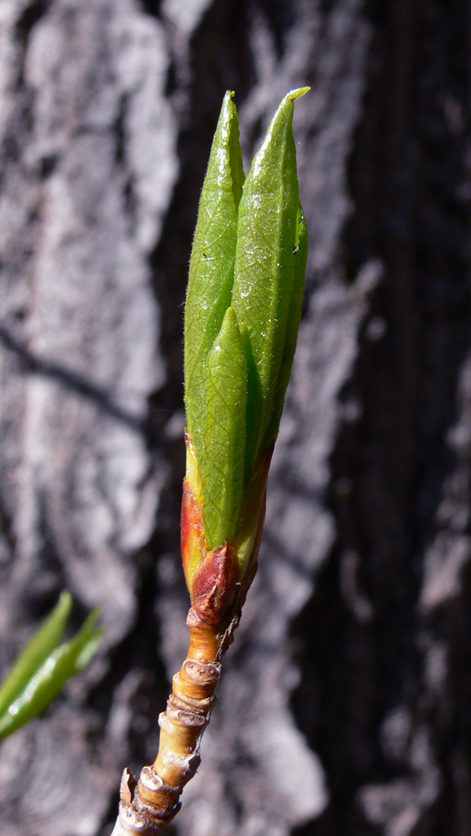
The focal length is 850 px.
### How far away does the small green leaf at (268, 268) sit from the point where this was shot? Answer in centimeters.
5.5cm

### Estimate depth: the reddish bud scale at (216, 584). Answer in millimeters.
57mm

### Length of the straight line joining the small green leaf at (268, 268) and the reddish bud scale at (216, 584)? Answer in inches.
0.8in

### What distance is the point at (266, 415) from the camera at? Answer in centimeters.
5.8cm

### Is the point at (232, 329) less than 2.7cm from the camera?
no

